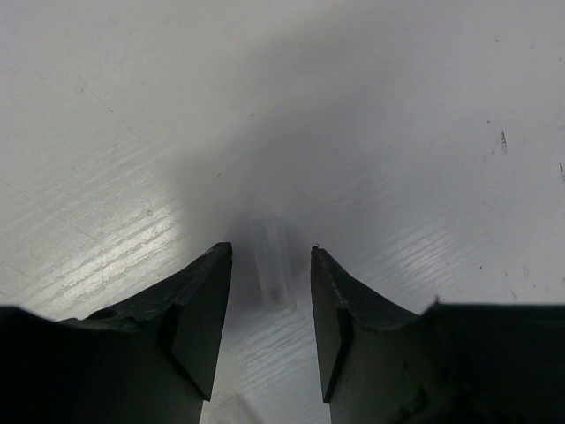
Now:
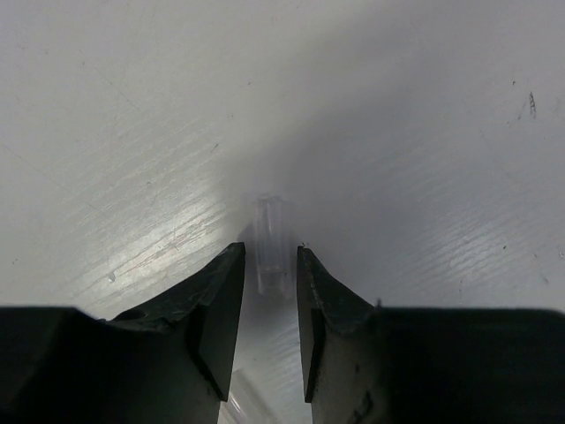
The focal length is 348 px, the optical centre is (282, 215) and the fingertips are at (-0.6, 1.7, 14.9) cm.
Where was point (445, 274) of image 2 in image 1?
[430, 292]
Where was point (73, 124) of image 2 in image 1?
[71, 151]
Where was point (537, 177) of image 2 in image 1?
[507, 205]
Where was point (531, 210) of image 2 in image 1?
[502, 234]
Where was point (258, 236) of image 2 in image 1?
[256, 251]
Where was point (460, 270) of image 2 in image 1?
[443, 289]
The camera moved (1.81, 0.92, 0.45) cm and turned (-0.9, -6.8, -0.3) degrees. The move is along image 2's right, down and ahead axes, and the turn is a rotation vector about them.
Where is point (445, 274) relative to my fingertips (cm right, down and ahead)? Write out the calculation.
Match in image 1: (430, 292)
Lens distortion: small
Without the rotation = (430, 292) rotated by (0.9, 6.8, 0.3) degrees = (481, 292)
Disparity in x = 481 − 445 = 36 px
Pixels from centre = 481 − 282 = 199 px
Depth = (focal length × move right − pixels from centre × move ahead) ÷ disparity = (348 × 1.81 − 199 × 0.45) ÷ 36 = (629.88 − 89.55) ÷ 36 = 540.33 ÷ 36 = 15.0 cm
Right of the camera = (x − centre x) × depth ÷ focal length = (445 − 282) × 15.0 ÷ 348 = 7.0 cm
Down from the camera = (y − centre y) × depth ÷ focal length = (274 − 215) × 15.0 ÷ 348 = 2.5 cm
Offset = (right, down, depth) − fingertips = (7.0, 2.5, 15.0) − (-0.6, 1.7, 14.9) = (7.6, 0.8, 0.1) cm
Between the fingers? no
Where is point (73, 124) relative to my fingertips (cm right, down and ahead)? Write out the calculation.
Match in image 1: (71, 151)
Lens distortion: small
Without the rotation = (71, 151) rotated by (0.9, 6.8, 0.3) degrees = (124, 148)
Disparity in x = 124 − 73 = 51 px
Pixels from centre = 124 − 282 = -158 px
Depth = (focal length × move right − pixels from centre × move ahead) ÷ disparity = (348 × 1.81 − (-158) × 0.45) ÷ 51 = (629.88 − (-71.1)) ÷ 51 = 700.98 ÷ 51 = 13.7 cm
Right of the camera = (x − centre x) × depth ÷ focal length = (73 − 282) × 13.7 ÷ 348 = -8.2 cm
Down from the camera = (y − centre y) × depth ÷ focal length = (124 − 215) × 13.7 ÷ 348 = -3.6 cm
Offset = (right, down, depth) − fingertips = (-8.2, -3.6, 13.7) − (-0.6, 1.7, 14.9) = (-7.6, -5.3, -1.2) cm
Between the fingers? no
